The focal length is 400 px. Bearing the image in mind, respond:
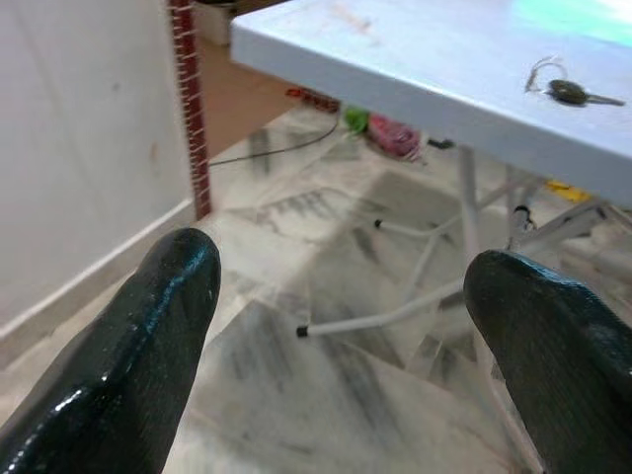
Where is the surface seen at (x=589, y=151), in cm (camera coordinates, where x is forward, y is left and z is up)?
(34.6, -23.3, 7.5)

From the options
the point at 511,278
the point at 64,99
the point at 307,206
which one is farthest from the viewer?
the point at 307,206

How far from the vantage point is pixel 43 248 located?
0.859 m

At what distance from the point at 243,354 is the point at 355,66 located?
76.0 cm

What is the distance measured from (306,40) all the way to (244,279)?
79.3 cm

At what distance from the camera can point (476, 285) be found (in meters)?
0.101

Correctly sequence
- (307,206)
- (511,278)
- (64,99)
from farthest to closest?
1. (307,206)
2. (64,99)
3. (511,278)

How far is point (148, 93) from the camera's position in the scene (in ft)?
3.074

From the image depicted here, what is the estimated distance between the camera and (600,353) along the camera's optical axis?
62mm

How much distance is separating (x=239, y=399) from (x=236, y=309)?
0.241 m

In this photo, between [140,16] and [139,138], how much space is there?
26.8 centimetres

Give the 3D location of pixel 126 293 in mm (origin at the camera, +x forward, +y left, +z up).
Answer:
(71, 35, -10)

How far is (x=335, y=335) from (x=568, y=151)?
781 millimetres

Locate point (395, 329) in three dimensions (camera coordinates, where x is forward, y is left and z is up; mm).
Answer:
(1071, -199, -246)

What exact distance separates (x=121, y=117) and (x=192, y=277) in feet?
3.165

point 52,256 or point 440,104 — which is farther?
point 52,256

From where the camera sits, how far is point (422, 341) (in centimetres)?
105.3

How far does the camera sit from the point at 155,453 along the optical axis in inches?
2.65

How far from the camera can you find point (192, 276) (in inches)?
3.26

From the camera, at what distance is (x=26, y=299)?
86.9cm

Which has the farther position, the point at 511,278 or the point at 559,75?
the point at 559,75

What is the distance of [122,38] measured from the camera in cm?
83.6

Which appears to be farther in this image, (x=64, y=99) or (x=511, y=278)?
(x=64, y=99)
